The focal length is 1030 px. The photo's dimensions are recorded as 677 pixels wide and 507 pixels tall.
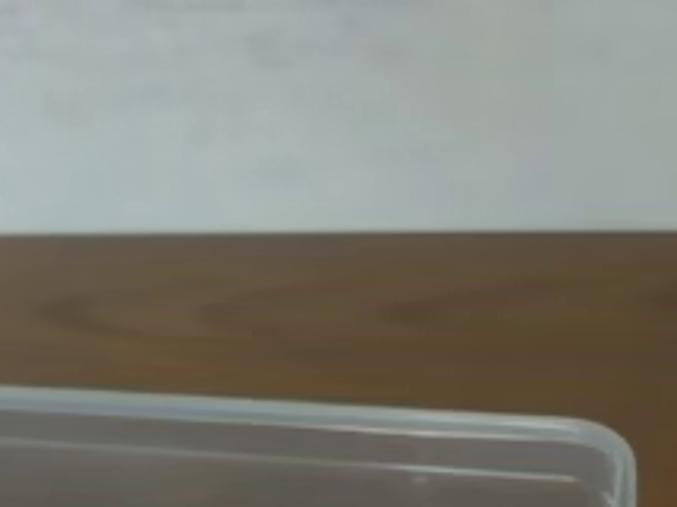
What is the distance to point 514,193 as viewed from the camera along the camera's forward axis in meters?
0.614

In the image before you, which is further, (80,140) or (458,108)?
(80,140)

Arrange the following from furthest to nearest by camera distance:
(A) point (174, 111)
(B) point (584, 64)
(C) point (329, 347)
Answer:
(A) point (174, 111)
(B) point (584, 64)
(C) point (329, 347)

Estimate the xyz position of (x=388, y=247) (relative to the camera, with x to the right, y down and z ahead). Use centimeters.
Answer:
(3.3, -0.3, 62.9)

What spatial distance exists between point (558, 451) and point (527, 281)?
31.1 cm

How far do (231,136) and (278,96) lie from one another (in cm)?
4.2

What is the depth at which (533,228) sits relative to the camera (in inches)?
24.39

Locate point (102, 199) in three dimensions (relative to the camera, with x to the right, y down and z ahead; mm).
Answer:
(-144, -32, 694)

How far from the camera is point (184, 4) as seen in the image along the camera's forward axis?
62.4 centimetres

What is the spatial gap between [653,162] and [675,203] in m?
0.029

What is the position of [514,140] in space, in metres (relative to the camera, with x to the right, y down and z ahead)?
(0.104, -0.066, 0.600)

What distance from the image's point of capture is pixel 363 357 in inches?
19.94

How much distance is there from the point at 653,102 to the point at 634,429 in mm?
226

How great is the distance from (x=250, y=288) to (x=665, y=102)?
0.257 metres

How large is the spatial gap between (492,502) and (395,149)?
0.378 m

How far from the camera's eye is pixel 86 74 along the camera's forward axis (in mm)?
660

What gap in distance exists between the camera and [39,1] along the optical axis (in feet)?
2.124

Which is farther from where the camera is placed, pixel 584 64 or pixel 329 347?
pixel 584 64

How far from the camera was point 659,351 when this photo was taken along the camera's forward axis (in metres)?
0.471

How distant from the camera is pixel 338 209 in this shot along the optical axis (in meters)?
0.651

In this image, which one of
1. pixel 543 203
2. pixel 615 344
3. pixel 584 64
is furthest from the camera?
pixel 543 203

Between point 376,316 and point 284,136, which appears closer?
point 376,316

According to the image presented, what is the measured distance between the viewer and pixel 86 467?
0.313 m
